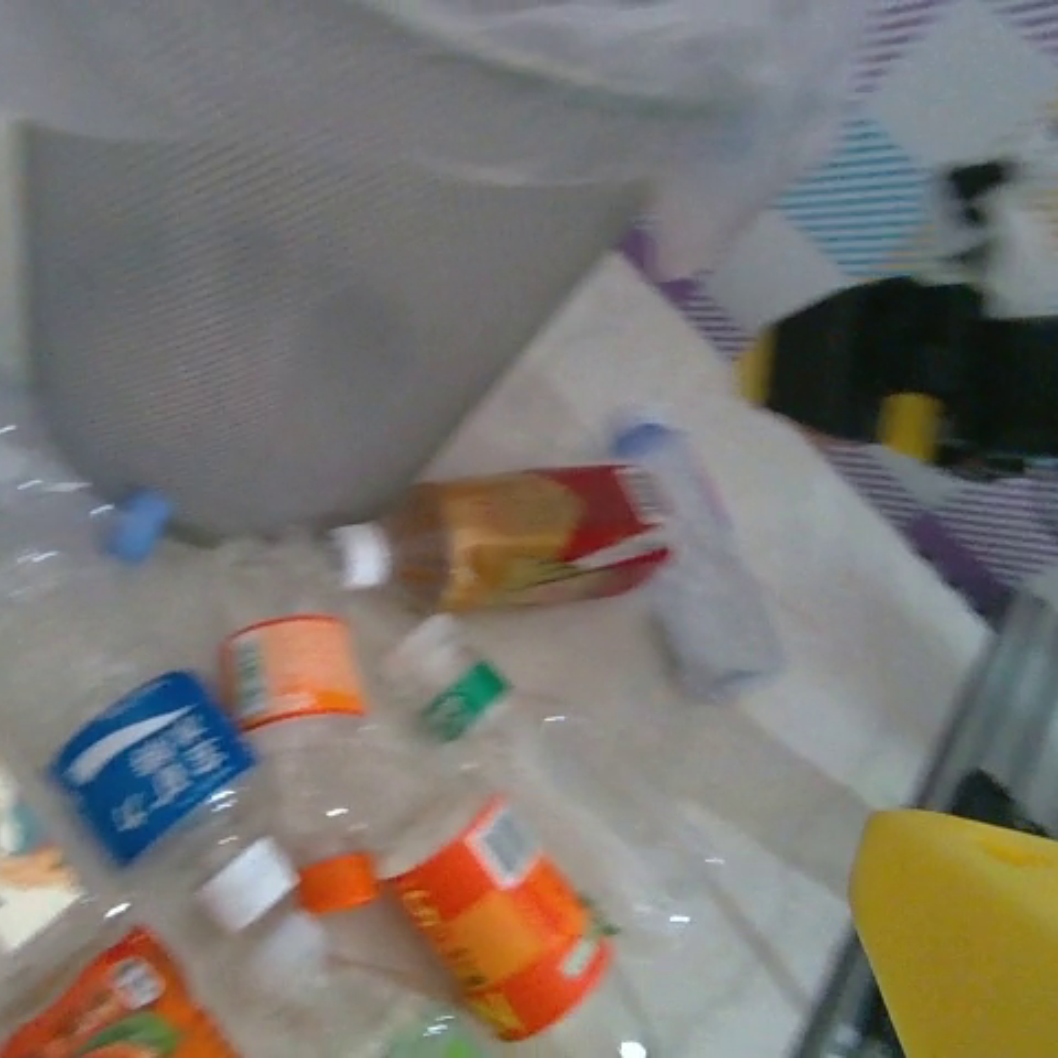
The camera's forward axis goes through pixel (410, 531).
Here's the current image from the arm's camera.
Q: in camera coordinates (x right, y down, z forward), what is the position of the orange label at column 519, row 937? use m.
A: [0.040, 0.150, 0.317]
